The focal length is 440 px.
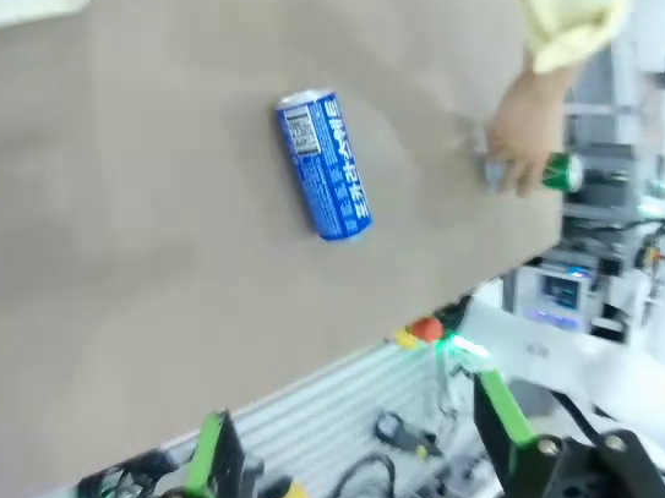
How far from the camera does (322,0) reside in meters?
0.395

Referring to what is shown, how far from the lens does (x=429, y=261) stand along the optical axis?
2.015 feet

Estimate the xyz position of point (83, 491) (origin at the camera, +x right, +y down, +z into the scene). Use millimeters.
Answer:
(-277, 269, 388)

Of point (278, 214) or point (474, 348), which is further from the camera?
point (474, 348)

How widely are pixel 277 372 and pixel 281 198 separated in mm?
182

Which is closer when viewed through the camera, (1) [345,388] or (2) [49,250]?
(2) [49,250]

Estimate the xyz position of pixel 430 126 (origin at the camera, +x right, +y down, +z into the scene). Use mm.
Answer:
(128, -160, 557)

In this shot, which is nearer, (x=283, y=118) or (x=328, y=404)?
(x=283, y=118)

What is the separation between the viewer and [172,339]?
1.176ft

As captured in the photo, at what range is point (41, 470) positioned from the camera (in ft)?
0.918

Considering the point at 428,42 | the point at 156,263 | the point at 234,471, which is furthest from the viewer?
the point at 428,42

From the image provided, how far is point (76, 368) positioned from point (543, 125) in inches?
22.12

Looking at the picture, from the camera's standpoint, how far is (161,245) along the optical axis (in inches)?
13.23

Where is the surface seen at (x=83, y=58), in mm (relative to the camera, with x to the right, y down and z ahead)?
(-176, -136, 261)

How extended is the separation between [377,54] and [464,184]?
264 millimetres

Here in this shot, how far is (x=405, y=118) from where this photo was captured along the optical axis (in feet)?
1.696

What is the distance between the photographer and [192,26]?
31.3 centimetres

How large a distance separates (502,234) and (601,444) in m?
0.733

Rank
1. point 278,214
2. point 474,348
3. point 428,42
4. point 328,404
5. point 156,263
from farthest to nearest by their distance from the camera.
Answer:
point 474,348 > point 328,404 > point 428,42 > point 278,214 > point 156,263

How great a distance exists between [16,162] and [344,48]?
32.7 cm

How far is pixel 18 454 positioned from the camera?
26.5cm

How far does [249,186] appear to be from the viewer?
0.385 m

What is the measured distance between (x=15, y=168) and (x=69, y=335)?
13.1 centimetres
